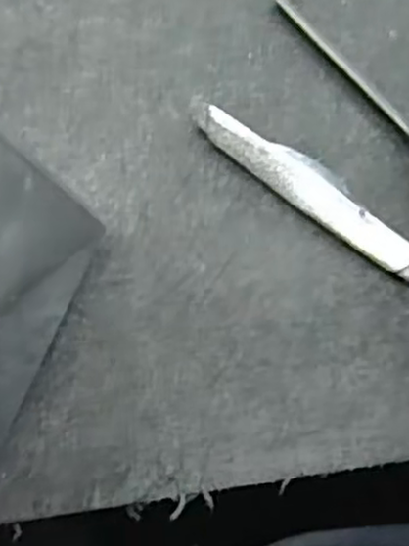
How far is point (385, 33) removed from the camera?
333mm

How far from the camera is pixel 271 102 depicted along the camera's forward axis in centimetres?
32.6

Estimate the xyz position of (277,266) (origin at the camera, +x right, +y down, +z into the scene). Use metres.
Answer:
(0.033, -0.003, 0.314)

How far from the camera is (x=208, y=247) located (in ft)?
1.028

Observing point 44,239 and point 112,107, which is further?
point 112,107

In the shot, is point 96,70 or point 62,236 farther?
point 96,70

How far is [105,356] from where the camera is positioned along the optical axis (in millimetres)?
305

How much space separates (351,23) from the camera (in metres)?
0.333

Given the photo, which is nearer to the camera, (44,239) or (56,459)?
(44,239)

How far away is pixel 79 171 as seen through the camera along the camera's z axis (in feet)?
1.037

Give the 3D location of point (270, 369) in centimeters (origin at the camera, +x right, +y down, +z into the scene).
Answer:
(2.9, 4.2, 30.8)

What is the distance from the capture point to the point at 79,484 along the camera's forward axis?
0.297 meters

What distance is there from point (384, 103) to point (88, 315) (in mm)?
166

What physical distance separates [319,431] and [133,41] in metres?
0.196

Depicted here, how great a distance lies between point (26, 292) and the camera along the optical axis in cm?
25.9

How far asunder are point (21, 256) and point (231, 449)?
0.409 ft

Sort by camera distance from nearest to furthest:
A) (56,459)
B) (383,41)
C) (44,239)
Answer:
(44,239) < (56,459) < (383,41)

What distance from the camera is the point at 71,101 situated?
320 mm

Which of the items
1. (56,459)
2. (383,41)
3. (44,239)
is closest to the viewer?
(44,239)

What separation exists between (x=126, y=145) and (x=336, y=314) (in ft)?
0.398

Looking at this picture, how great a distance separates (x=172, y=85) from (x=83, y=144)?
0.049 meters

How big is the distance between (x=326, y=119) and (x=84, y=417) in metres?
0.172

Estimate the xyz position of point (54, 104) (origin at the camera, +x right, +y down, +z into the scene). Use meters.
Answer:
(-0.068, -0.077, 0.319)
